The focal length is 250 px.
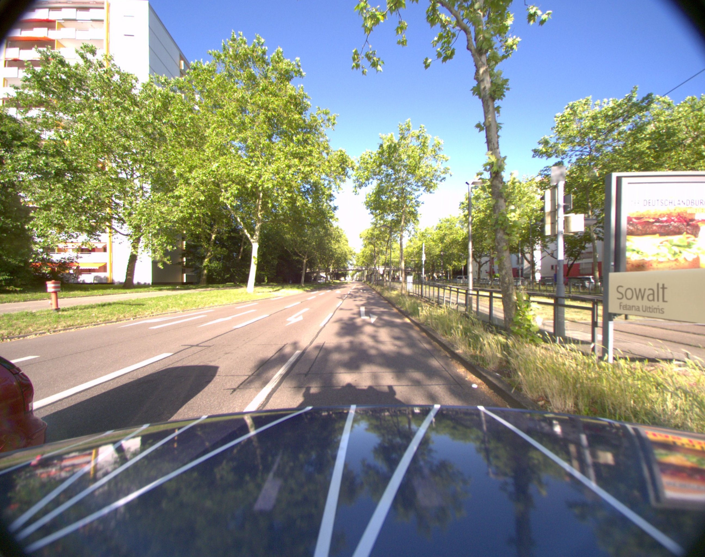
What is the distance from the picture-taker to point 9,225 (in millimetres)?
13556

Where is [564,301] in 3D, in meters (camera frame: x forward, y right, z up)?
(5.46, 4.65, -0.44)

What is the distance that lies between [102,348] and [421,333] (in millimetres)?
8563

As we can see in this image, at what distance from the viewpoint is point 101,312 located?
1088cm

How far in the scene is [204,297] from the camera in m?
17.3

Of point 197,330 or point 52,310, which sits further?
point 52,310

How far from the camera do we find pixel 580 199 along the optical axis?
20202 mm

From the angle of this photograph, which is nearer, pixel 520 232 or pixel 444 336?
pixel 520 232

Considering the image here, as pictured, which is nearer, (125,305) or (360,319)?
(360,319)

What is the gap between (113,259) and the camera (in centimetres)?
3447

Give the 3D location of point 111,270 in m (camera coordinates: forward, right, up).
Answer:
(34.09, -33.45, 1.43)

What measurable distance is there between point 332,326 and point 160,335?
18.5ft

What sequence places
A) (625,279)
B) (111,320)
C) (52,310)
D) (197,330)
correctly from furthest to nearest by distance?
(52,310)
(111,320)
(197,330)
(625,279)

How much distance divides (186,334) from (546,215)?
10835 millimetres

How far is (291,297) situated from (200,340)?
16498 mm

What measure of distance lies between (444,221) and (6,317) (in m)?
44.3

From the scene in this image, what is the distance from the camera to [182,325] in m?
9.92

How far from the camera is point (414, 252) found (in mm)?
63922

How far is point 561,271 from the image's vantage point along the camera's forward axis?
545 centimetres

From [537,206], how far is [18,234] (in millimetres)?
45662

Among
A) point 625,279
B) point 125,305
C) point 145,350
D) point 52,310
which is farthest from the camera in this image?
point 125,305

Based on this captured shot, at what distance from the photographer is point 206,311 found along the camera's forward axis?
14.0m

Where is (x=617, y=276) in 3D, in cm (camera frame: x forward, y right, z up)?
(322, 343, 7)
